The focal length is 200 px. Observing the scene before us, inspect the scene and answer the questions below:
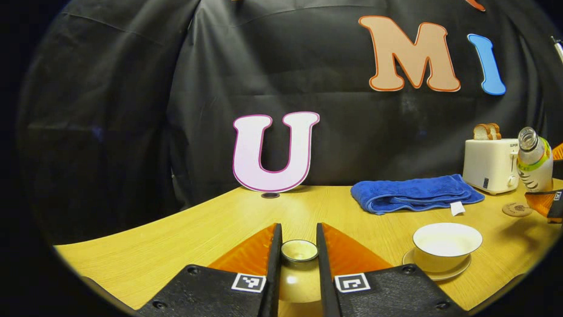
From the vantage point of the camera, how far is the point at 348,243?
4.03 inches

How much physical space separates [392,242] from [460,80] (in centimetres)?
63.7

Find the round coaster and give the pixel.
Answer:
(517, 209)

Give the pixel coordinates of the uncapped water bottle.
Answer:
(533,163)

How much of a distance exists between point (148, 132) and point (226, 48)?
0.521 m

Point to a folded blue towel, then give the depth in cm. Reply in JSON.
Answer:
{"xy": [413, 192], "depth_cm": 38.6}

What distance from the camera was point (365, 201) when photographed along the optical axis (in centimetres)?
39.6

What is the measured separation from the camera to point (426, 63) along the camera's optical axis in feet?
1.394

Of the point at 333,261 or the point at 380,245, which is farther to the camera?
the point at 380,245

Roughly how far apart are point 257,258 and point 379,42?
0.697 metres

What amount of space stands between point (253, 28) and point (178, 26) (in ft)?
1.483

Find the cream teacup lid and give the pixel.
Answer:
[299,257]

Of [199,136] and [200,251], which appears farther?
[199,136]

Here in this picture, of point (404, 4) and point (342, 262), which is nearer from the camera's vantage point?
point (342, 262)

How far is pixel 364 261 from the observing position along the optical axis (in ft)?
0.254

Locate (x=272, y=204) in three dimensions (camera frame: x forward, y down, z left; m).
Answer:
(0.489, 0.134, 0.026)

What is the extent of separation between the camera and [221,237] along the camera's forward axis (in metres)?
0.293

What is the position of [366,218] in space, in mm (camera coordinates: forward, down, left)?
(349, 143, -166)

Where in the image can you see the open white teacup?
[446,243]

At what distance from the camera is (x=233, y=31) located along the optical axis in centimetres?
65.9

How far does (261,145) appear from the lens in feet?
2.211

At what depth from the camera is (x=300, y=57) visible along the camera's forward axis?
577 millimetres

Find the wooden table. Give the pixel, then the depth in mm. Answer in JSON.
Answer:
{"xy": [167, 245], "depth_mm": 236}
